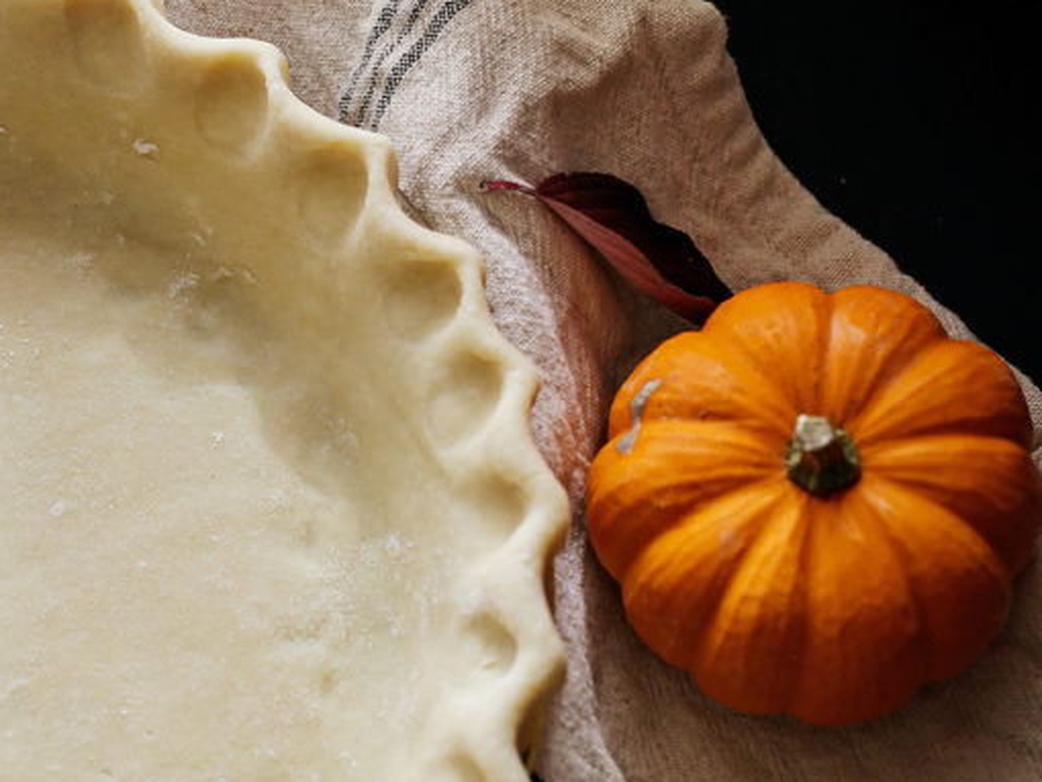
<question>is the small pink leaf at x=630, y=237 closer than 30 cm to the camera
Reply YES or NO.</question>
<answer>NO.</answer>
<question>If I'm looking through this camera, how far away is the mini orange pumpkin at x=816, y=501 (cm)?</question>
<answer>48.2 cm.</answer>
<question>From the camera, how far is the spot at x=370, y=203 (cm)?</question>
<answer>48.3 cm.</answer>
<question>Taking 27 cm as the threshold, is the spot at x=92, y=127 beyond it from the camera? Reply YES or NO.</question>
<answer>YES.</answer>
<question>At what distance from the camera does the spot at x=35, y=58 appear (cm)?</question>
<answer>50.3 cm.</answer>
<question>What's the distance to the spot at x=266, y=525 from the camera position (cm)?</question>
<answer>48.9 cm.</answer>
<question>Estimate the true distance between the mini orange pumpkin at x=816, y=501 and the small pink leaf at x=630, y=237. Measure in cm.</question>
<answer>6.7 cm.</answer>
